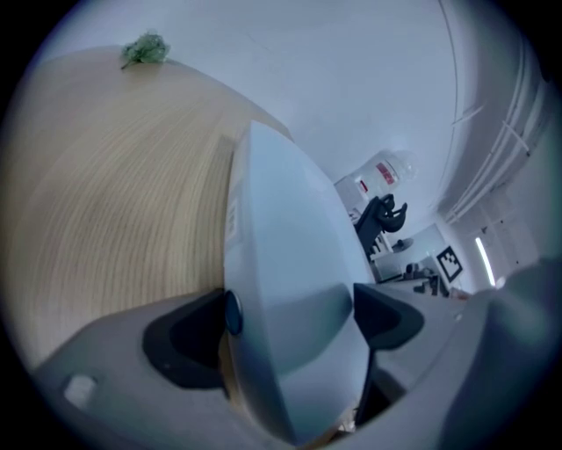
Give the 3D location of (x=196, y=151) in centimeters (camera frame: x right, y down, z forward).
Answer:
(-12.8, -10.5, 15.8)

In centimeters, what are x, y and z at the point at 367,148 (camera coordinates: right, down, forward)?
(67.0, -60.8, 88.4)

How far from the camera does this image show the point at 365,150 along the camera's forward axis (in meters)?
0.896

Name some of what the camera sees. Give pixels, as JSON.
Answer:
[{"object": "box", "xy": [281, 229]}]

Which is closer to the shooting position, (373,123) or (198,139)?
(198,139)

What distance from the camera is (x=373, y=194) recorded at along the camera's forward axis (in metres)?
1.062

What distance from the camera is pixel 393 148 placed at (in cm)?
90.2

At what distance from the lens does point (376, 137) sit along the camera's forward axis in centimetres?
79.3

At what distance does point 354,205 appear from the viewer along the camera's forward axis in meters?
1.088

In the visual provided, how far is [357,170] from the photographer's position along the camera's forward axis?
3.559 feet

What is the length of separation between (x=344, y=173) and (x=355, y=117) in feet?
1.646

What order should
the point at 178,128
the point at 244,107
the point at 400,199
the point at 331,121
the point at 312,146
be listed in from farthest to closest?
the point at 400,199 > the point at 312,146 > the point at 331,121 > the point at 244,107 > the point at 178,128

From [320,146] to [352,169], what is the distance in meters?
0.445

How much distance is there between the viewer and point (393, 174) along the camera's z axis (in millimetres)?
887

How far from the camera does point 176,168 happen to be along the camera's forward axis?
12.6cm

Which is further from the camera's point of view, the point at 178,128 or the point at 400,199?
the point at 400,199

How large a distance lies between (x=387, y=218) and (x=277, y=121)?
30.28 inches

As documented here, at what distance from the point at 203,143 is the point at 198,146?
13 mm
